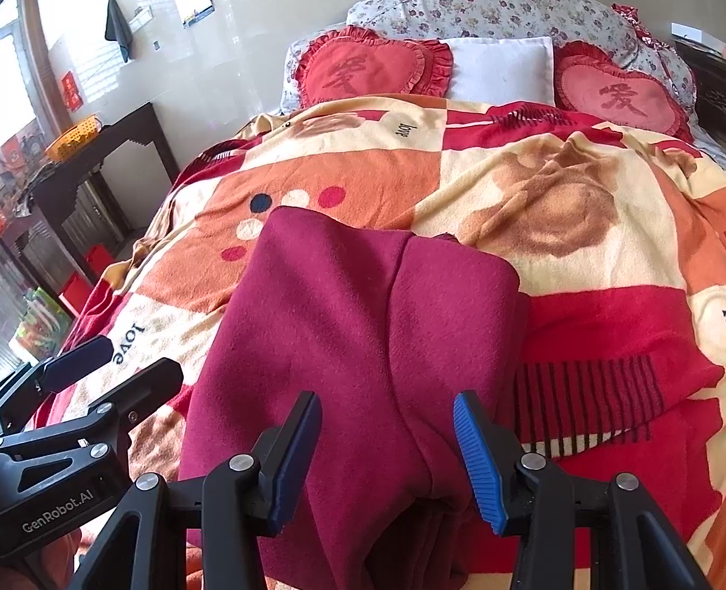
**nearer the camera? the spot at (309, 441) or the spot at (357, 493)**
spot at (309, 441)

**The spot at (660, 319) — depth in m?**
0.183

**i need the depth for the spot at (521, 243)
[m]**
0.260

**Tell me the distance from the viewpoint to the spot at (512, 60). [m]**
0.602

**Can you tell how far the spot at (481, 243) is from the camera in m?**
0.271

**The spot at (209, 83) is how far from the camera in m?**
1.204

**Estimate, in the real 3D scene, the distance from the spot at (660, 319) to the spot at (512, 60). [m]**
0.742

